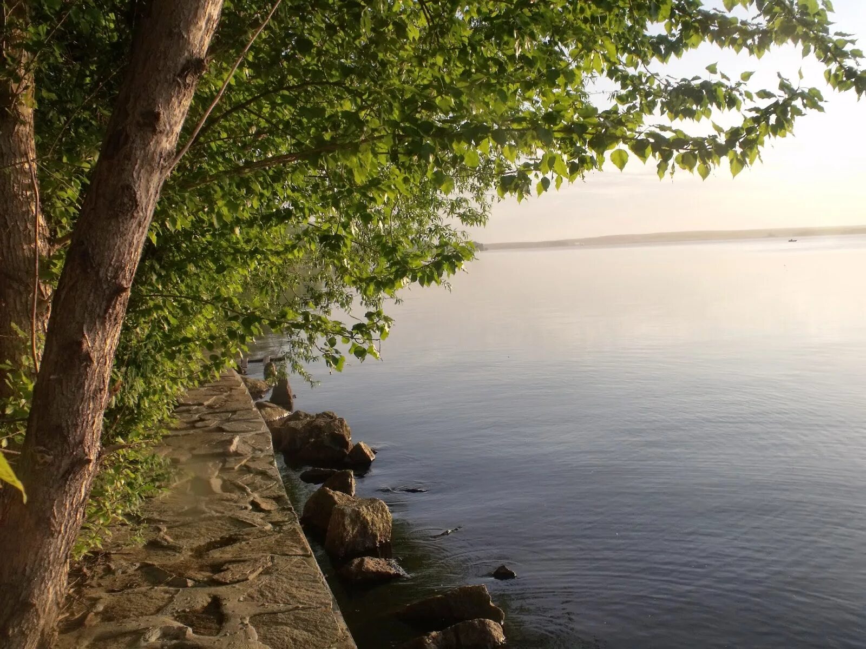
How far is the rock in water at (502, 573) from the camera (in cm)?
930.9
